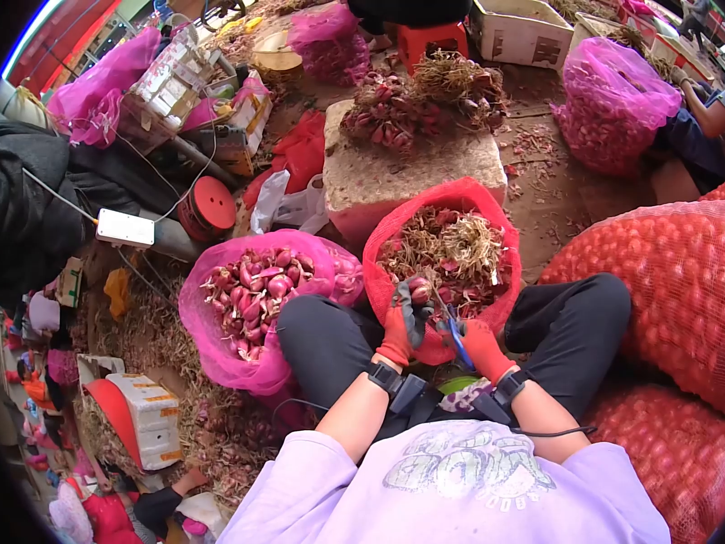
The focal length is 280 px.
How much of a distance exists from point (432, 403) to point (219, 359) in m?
0.433

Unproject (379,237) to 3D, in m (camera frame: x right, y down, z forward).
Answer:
(0.032, -0.066, 0.530)

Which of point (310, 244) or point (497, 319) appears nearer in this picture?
point (497, 319)

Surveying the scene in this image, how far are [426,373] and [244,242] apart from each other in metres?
0.648

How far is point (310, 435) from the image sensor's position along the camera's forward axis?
32.4 cm

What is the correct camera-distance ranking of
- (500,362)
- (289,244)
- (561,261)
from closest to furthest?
(500,362) → (289,244) → (561,261)

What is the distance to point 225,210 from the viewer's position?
3.637 feet

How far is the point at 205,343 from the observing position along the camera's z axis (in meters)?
0.522

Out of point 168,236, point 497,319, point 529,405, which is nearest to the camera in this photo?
point 529,405

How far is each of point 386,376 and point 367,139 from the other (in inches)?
21.19

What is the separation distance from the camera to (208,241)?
108.4 cm

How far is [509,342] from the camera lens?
0.634 meters

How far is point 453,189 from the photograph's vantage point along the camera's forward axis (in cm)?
56.6

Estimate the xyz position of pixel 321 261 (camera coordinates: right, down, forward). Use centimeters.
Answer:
(-8.3, -2.1, 56.2)

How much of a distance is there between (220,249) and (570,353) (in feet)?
2.369

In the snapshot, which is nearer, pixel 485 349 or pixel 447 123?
pixel 485 349

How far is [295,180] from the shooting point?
102.1cm

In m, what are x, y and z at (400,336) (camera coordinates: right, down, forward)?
(0.062, 0.106, 0.446)

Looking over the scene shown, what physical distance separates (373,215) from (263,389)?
0.472m

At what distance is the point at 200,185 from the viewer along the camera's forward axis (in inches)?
39.03

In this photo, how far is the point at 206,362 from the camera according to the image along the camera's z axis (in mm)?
499

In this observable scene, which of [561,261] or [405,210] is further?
[561,261]

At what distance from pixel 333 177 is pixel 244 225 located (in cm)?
63.1
